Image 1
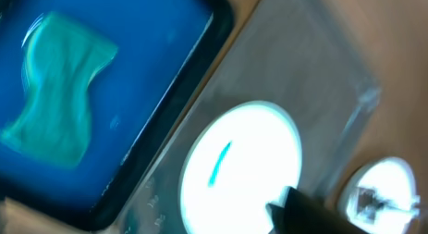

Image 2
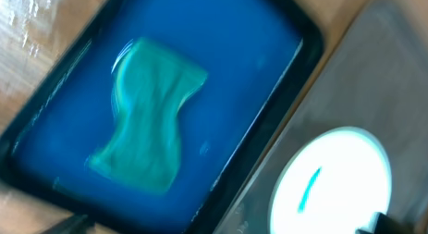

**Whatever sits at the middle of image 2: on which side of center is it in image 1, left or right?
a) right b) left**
b

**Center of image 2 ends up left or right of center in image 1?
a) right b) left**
b

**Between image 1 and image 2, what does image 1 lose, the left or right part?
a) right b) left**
b

